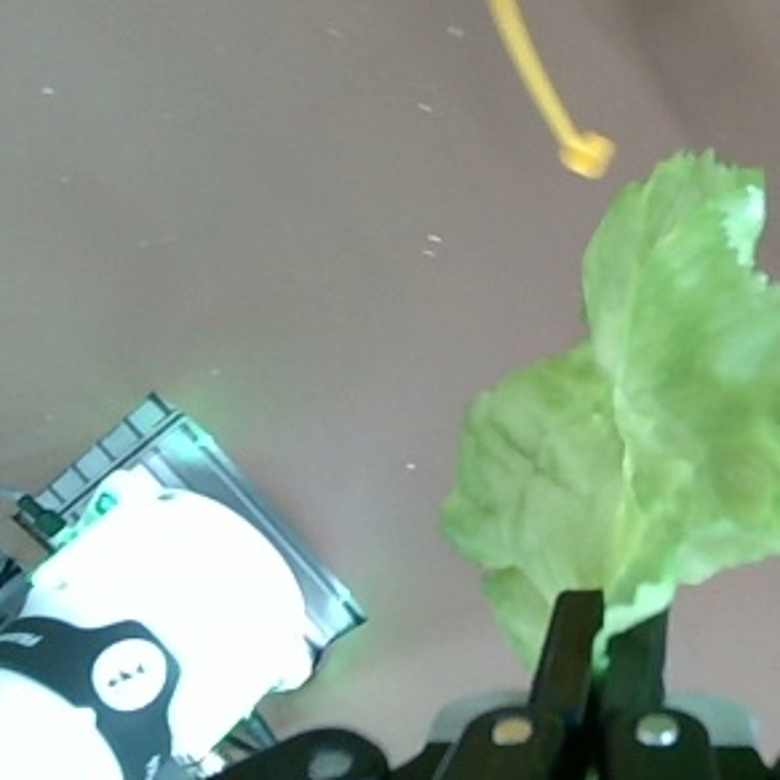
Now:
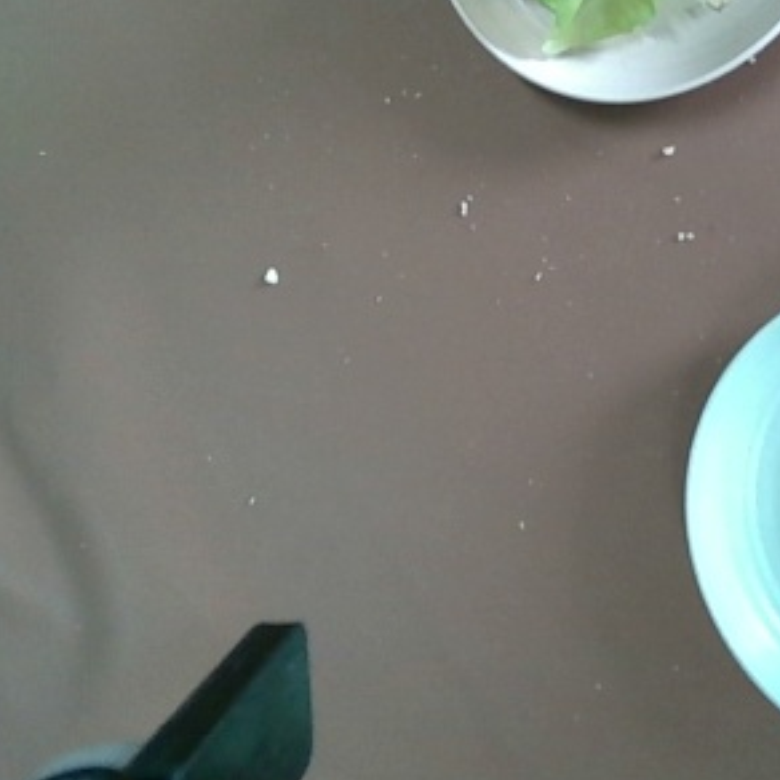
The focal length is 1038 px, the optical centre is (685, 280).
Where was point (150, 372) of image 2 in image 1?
out of view
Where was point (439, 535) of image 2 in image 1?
out of view
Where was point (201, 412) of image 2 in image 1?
out of view
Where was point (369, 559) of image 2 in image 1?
out of view
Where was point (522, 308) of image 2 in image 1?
out of view
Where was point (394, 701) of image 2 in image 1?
out of view
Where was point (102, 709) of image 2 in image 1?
out of view
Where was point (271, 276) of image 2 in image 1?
out of view
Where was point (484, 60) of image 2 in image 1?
out of view
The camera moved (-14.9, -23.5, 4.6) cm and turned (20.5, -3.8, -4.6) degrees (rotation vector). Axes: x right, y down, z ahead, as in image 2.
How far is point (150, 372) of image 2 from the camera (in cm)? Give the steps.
Same point in image 1: out of view, so can't triangulate
Depth: about 57.7 cm
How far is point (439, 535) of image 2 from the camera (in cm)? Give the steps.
Same point in image 1: out of view, so can't triangulate
Depth: about 50.8 cm
